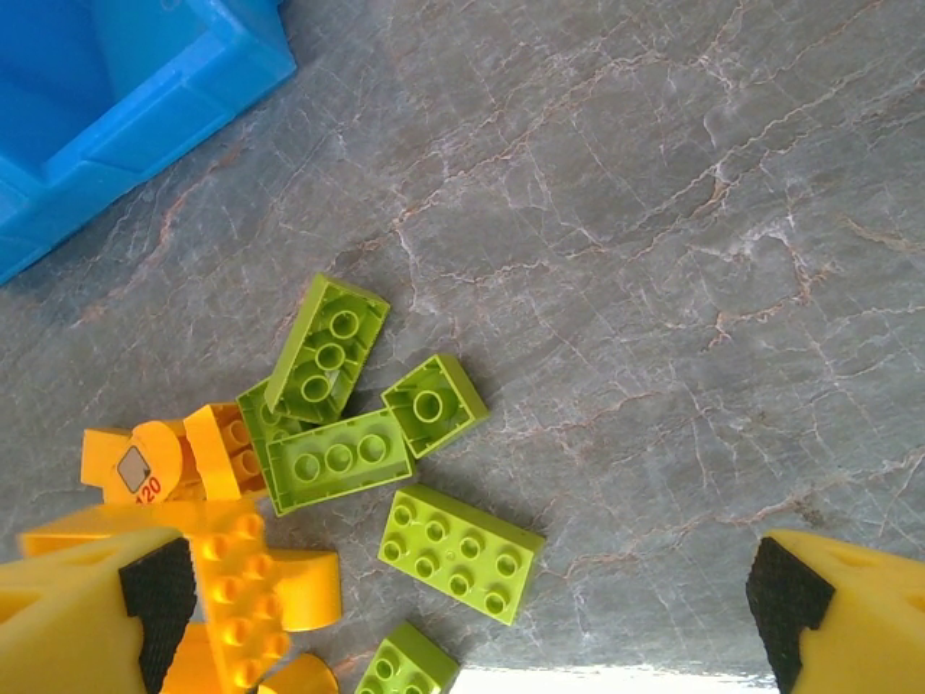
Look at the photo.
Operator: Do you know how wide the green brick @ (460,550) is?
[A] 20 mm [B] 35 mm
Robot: B
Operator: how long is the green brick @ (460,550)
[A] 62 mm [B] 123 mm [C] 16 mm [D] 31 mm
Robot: A
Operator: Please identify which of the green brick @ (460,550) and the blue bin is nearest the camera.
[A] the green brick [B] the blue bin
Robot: A
